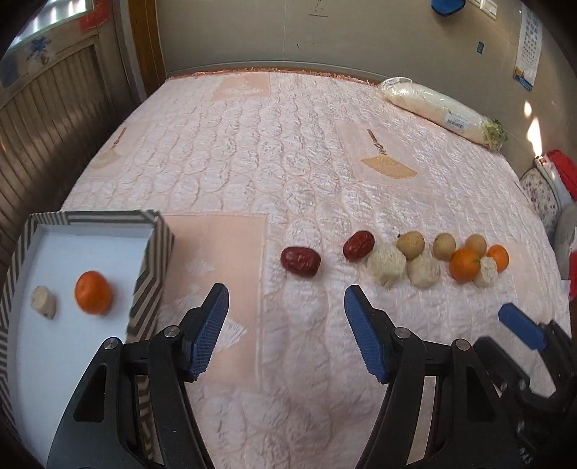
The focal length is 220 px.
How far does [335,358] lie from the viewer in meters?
0.13

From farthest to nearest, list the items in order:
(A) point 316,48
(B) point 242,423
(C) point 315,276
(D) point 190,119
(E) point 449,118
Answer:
(A) point 316,48
(E) point 449,118
(D) point 190,119
(C) point 315,276
(B) point 242,423

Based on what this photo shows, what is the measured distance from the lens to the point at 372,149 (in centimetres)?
25.4

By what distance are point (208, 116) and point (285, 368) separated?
0.32m

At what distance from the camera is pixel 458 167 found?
0.26 metres

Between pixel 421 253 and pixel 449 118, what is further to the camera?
pixel 449 118

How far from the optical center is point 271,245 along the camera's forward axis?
172 mm

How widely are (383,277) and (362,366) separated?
0.07m

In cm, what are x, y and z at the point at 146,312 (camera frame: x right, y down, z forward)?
(-9.0, 5.0, 11.8)

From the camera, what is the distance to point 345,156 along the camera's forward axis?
0.790 ft

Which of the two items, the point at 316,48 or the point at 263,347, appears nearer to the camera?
the point at 263,347

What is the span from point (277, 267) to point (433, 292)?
0.445ft

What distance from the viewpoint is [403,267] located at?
148mm

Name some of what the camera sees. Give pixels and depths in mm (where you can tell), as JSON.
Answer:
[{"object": "pale chunk", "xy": [43, 307]}, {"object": "striped box", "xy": [155, 260], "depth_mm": 134}]

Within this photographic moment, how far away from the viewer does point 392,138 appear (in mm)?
278

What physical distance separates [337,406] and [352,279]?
9.4 centimetres

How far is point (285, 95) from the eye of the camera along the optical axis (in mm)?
324

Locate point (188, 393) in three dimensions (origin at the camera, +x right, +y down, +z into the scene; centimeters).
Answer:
(-6.3, 10.3, 10.9)
